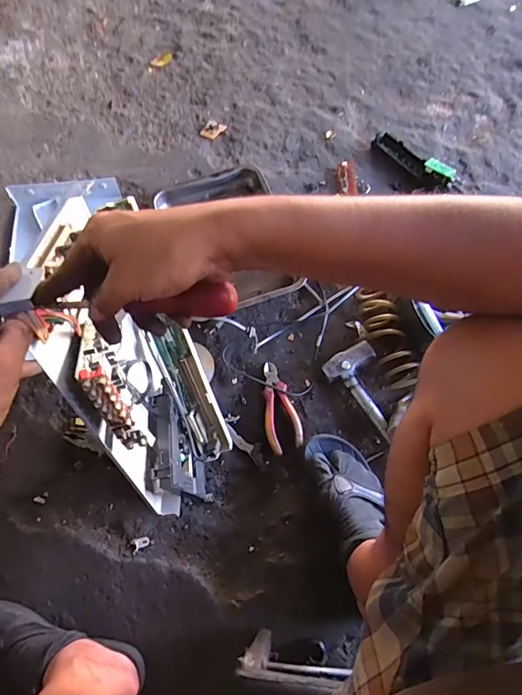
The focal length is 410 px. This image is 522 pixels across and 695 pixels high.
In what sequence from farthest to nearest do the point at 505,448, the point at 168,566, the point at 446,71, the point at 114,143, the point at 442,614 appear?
the point at 446,71
the point at 114,143
the point at 168,566
the point at 442,614
the point at 505,448

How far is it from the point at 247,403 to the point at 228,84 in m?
0.89

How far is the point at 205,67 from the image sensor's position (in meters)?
1.14

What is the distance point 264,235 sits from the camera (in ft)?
0.91

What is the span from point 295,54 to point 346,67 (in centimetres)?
14.9

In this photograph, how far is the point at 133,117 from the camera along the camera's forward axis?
41.80 inches

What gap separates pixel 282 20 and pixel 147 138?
58.6cm

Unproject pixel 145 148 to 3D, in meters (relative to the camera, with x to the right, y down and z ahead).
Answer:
(-0.284, -0.488, 1.018)

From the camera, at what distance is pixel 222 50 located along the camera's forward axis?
1165 millimetres

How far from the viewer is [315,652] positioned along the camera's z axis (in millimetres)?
623

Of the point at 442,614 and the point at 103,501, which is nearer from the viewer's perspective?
the point at 442,614

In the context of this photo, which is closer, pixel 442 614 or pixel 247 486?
pixel 442 614

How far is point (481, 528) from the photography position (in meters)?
0.28

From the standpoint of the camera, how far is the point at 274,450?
2.432 ft

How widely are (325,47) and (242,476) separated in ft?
3.93

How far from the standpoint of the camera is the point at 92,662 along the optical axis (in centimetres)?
53.9

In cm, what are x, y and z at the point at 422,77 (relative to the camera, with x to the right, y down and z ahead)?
(44.5, -74.3, 114.1)

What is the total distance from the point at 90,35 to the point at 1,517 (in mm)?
1260

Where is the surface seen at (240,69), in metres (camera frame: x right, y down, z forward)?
(-0.058, -0.772, 1.150)

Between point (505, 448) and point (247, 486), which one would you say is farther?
point (247, 486)

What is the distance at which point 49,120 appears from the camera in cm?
104.5

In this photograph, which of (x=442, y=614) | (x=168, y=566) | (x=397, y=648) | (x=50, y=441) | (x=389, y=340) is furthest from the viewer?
(x=389, y=340)
